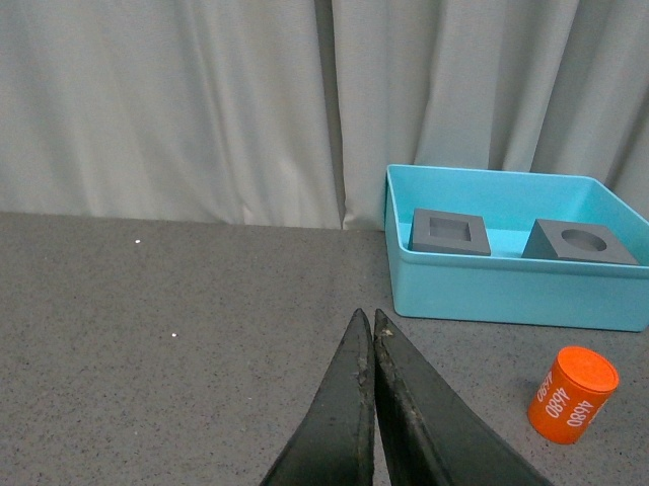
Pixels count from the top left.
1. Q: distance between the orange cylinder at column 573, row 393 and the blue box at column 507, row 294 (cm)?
roughly 14.5 cm
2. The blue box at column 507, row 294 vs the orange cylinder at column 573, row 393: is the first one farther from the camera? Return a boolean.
true
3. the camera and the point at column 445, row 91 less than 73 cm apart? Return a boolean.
true
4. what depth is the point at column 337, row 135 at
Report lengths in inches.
roughly 23.3 in
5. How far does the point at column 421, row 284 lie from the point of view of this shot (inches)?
roughly 17.9 in
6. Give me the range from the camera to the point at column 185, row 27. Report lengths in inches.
roughly 20.5 in
